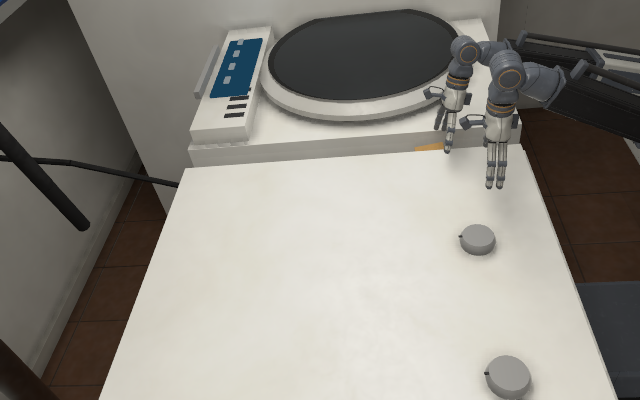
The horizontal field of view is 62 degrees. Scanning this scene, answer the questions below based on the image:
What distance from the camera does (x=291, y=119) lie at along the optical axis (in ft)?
5.687

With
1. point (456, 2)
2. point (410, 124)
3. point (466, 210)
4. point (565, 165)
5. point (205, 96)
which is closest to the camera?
point (466, 210)

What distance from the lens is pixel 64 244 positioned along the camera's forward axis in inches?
104.44

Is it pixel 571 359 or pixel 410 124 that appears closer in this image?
pixel 571 359

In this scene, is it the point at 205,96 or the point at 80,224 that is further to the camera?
the point at 80,224

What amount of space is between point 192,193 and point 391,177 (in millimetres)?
576

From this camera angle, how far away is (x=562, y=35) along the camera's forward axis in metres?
3.018

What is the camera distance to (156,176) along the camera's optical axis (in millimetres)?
2740

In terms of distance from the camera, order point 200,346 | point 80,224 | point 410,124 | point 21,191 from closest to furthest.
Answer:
point 200,346 < point 410,124 < point 80,224 < point 21,191

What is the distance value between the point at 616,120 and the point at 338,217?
0.669 metres

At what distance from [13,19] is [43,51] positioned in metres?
0.219

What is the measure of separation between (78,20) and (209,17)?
549mm

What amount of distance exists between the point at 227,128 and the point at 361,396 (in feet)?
3.098

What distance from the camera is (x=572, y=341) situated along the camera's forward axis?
1041 millimetres

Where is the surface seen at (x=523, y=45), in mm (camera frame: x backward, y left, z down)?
(-1353, -521, -396)

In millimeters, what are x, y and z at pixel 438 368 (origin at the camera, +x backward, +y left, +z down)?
(-1037, -233, 331)

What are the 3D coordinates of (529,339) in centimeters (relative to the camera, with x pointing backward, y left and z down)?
(-105.6, -41.9, 27.9)

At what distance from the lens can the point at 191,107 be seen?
95.93 inches

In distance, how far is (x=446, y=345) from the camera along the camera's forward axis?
3.515 ft

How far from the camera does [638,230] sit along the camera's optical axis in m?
2.528

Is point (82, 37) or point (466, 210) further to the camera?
point (82, 37)

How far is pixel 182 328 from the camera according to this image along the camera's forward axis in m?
1.191

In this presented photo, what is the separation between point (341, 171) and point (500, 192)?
438 mm
